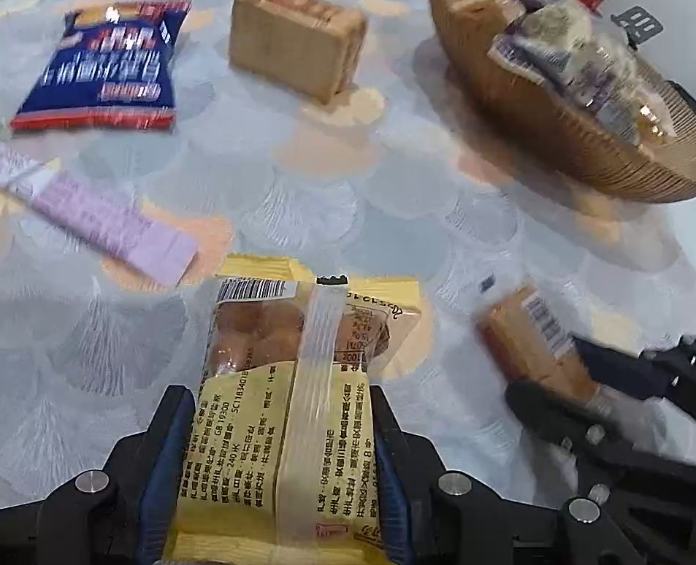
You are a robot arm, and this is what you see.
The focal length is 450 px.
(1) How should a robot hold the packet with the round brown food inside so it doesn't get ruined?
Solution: Grip gently by the sides, without squeezing hard.
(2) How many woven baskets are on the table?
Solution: One
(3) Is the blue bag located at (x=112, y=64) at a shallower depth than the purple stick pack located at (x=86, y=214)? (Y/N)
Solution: N
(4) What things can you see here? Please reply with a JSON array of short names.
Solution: ["woven basket with wrapped items", "blue and red snack bag", "tan block-shaped item", "purple stick packet", "yellow and clear food packet", "small brown packet with a barcode", "black gripper fingers", "patterned tablecloth"]
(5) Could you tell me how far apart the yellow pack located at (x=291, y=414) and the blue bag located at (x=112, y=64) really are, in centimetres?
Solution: 19.7
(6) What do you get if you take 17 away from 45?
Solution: 28
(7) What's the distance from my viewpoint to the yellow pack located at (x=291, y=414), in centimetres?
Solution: 9.6
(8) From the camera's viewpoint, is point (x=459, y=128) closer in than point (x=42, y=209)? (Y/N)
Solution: N
